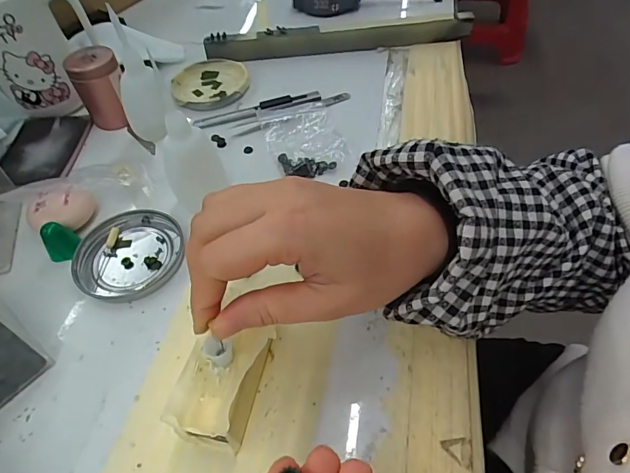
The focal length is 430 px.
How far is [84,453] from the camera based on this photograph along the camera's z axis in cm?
24.1

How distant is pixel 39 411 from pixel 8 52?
1.031 ft

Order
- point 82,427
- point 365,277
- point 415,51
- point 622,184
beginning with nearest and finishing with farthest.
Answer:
point 365,277, point 82,427, point 622,184, point 415,51

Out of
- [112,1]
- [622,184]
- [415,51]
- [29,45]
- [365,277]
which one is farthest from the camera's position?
[112,1]

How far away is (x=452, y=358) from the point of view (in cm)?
26.1

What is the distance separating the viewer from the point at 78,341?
0.933ft

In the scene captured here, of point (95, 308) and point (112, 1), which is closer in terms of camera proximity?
point (95, 308)

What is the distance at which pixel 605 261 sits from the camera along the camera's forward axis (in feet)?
0.91

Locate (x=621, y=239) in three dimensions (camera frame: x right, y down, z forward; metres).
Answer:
(0.202, 0.002, 0.282)

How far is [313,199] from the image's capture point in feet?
0.63

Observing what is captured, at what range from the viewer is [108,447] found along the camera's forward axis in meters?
0.24

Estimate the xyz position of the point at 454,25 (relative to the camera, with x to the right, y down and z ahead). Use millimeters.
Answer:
(152, -231, 467)

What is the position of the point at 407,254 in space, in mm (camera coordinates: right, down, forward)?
(43, 9, 201)

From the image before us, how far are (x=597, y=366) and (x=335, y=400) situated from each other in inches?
5.77

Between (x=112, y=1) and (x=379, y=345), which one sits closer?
(x=379, y=345)

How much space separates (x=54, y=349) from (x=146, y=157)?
0.19 metres

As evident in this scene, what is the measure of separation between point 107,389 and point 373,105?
334mm

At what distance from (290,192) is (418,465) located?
15.9cm

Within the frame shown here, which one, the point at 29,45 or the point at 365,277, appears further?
the point at 29,45

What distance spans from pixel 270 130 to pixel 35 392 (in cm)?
27.1

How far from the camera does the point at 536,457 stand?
11.32 inches

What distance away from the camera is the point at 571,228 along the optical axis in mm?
269

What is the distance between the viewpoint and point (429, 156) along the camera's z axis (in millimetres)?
208
